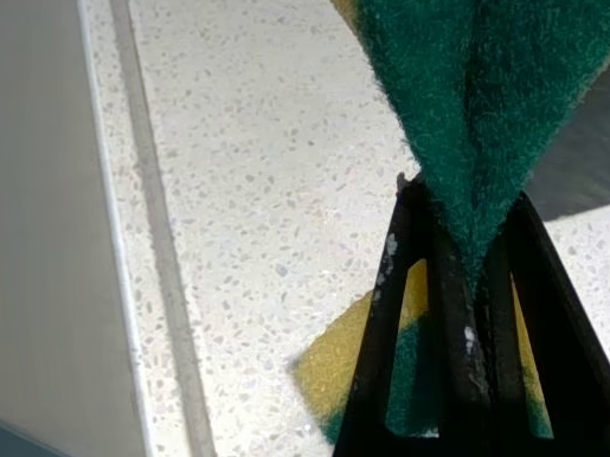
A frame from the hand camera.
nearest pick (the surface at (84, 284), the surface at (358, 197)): The surface at (84, 284).
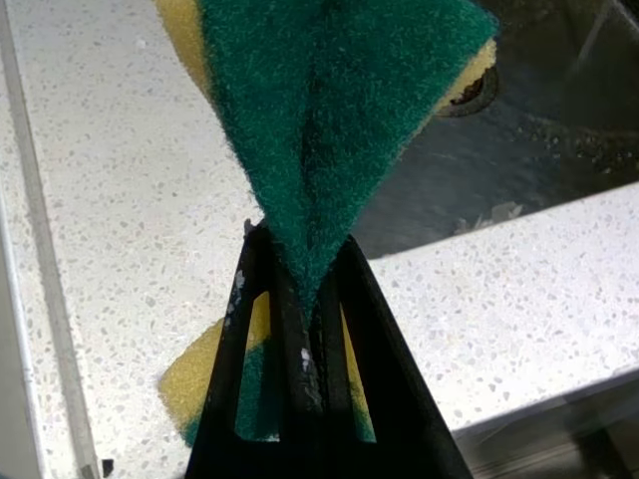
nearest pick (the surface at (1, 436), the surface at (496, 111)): The surface at (1, 436).
